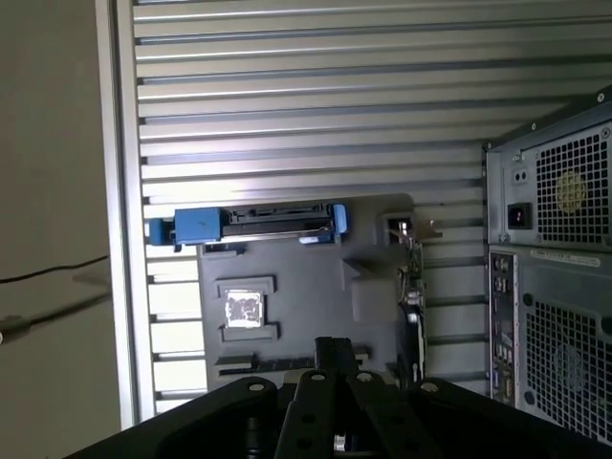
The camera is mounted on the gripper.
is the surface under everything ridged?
yes, it has long parallel ridges running across it.
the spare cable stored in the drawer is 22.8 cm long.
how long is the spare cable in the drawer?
it's 22.8 cm long.
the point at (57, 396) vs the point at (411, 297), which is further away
point at (57, 396)
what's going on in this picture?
a black gripper is over a dark gray board-like piece with blue parts on a ridged metal surface, with a computer case off to the right.
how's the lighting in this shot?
it's uneven, with bright glare on parts of the metal and darker areas elsewhere.
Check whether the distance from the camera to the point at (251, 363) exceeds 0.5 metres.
nope
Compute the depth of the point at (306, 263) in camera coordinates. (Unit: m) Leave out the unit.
0.371
